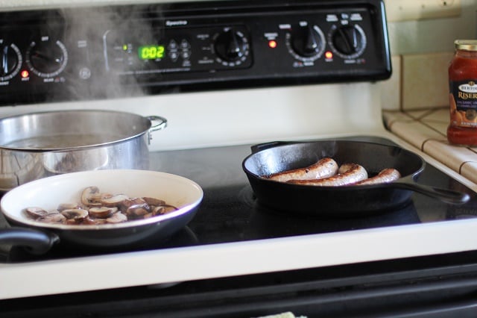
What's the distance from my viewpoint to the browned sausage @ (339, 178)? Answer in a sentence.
I'd estimate 1.42 m.
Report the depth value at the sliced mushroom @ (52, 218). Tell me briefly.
1.33 m or so.
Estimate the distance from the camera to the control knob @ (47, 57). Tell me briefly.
Close to 1.69 m.
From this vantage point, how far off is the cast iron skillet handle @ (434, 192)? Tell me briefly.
Somewhere near 1.28 m.
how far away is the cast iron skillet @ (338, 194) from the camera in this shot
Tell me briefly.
1.34 m.
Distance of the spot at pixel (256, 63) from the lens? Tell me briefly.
1.75 m.
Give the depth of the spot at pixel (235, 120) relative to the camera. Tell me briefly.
Approximately 1.80 m.
